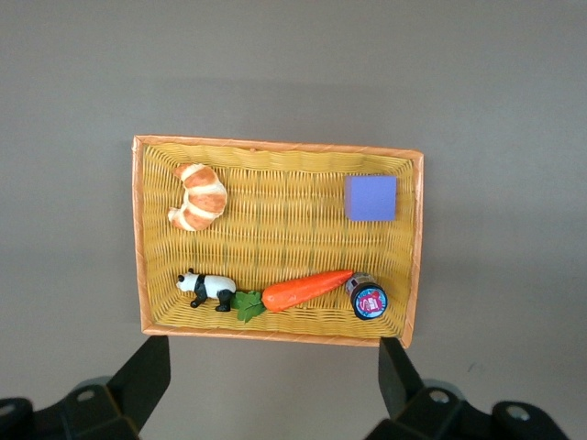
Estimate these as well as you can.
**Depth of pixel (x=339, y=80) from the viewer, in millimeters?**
526 mm

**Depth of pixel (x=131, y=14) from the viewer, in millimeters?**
513 mm

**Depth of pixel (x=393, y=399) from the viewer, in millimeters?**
128 mm

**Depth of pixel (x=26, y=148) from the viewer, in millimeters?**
539 mm

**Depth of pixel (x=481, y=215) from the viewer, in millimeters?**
556 mm

